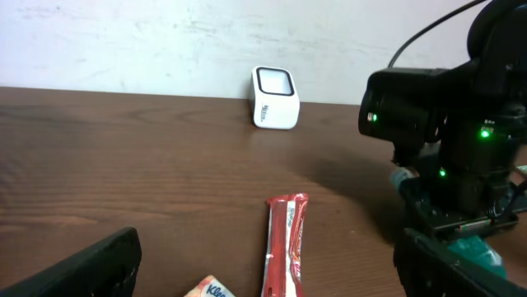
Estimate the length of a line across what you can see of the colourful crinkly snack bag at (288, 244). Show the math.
Actual size ~ 3.5 cm
Edge pixels: (267, 244), (300, 245)
Size in the image = sqrt((300 - 267)**2 + (245 - 244)**2) = 33 px
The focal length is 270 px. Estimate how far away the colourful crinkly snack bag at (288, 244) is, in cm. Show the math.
Distance = focal length * actual size / size in the image = 270 * 3.5 / 33 = 28.6 cm
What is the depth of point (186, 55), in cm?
54.6
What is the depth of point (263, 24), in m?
0.555
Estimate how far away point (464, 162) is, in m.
0.218
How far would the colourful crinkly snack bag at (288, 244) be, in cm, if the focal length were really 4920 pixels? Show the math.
Distance = focal length * actual size / size in the image = 4920 * 3.5 / 33 = 521.8 cm
